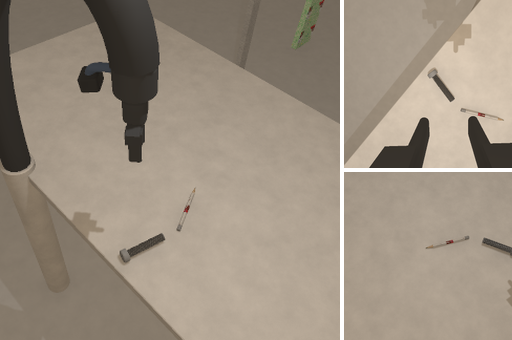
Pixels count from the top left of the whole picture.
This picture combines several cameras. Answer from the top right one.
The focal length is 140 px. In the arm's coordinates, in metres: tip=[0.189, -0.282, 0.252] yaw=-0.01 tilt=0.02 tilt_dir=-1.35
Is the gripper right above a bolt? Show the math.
Bolt: pixel (441, 85)
Where the gripper would land: (447, 80)
Offset right in the image ~ -0.018 m
Offset up in the image ~ -0.012 m
Image right, in the arm's axes = (cos(yaw), sin(yaw)) = (cos(-0.01), sin(-0.01)) = (1.000, -0.010)
Image up, in the arm's axes = (-sin(yaw), cos(yaw)) = (0.010, 1.000)
Move = offset right * image right + offset up * image up = -0.018 * (1.000, -0.010) + (-0.012) * (0.010, 1.000) = (-0.018, -0.012) m
New position = tip + move = (0.189, -0.282) + (-0.018, -0.012) = (0.171, -0.294) m
Distance to move = sqrt((-0.018)**2 + (-0.012)**2) = 0.022 m
Lined up (within 0.02 m)? 0.022 >= 0.02, so no
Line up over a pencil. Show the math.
Pencil: pixel (480, 114)
Where the gripper would land: (447, 80)
Offset right in the image ~ 0.106 m
Offset up in the image ~ -0.113 m
Image right, in the arm's axes = (cos(yaw), sin(yaw)) = (cos(-0.01), sin(-0.01)) = (1.000, -0.010)
Image up, in the arm's axes = (-sin(yaw), cos(yaw)) = (0.010, 1.000)
Move = offset right * image right + offset up * image up = 0.106 * (1.000, -0.010) + (-0.113) * (0.010, 1.000) = (0.105, -0.114) m
New position = tip + move = (0.189, -0.282) + (0.105, -0.114) = (0.294, -0.396) m
Distance to move = sqrt(0.105**2 + (-0.114)**2) = 0.155 m
Lined up before the move (within 0.02 m)? 0.155 >= 0.02, so no
